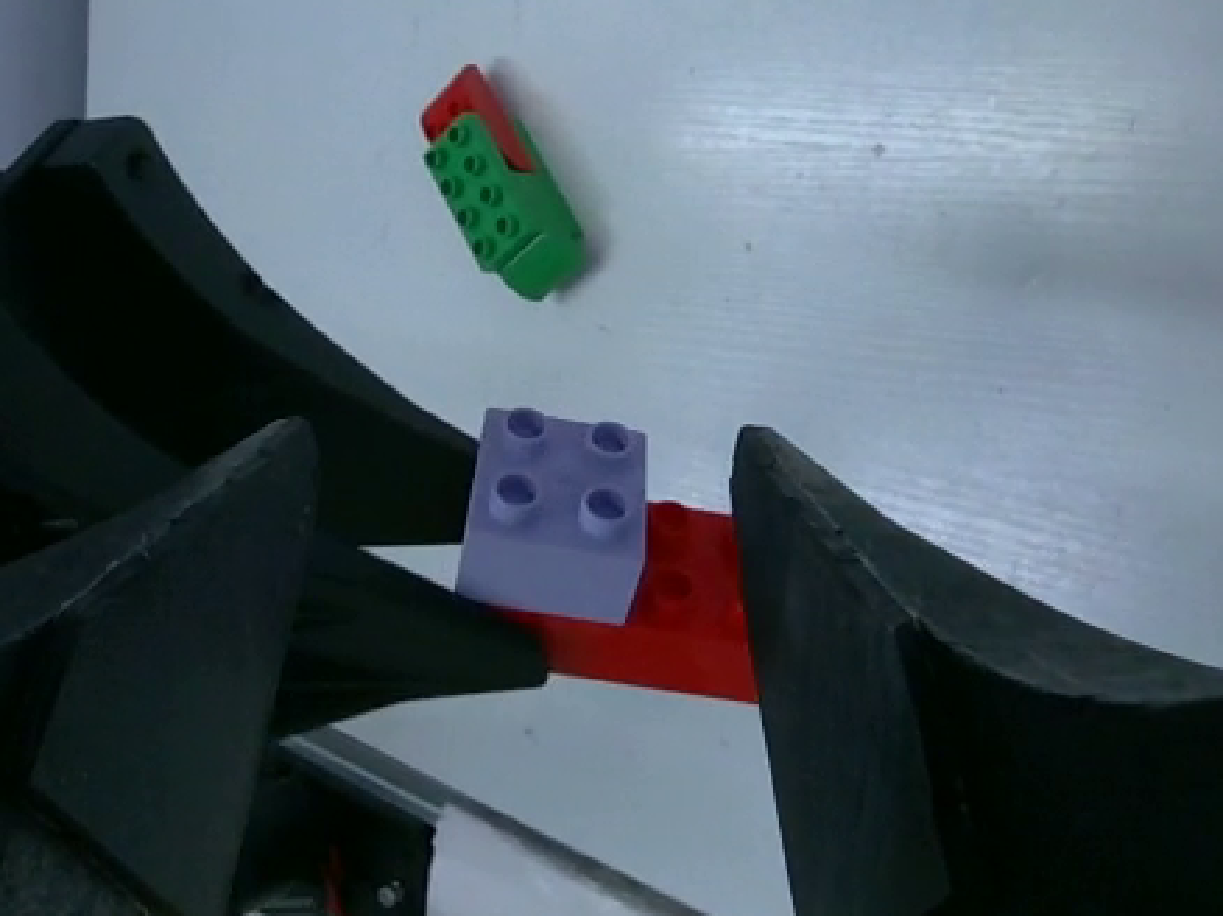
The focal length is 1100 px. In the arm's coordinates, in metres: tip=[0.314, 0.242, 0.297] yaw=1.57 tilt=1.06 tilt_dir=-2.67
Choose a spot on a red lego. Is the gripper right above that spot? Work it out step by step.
Red lego: at (682, 643)
Going straight down, the gripper lands at: (1073, 379)
Error right in the picture ≈ -0.011 m
Error up in the picture ≈ -0.040 m
Picture right, in the arm's axes = (cos(yaw), sin(yaw)) = (cos(1.57), sin(1.57)) = (0.001, 1.000)
Picture up, in the arm's axes = (-sin(yaw), cos(yaw)) = (-1.000, 0.001)
Move = error right * picture right + error up * picture up = -0.011 * (0.001, 1.000) + (-0.040) * (-1.000, 0.001) = (0.040, -0.011) m
Target = tip + move = (0.314, 0.242) + (0.040, -0.011) = (0.354, 0.231) m
Distance to move = sqrt(0.040^2 + (-0.011)^2) = 0.041 m
Lined up (within 0.02 m)? 0.041 >= 0.02, so no
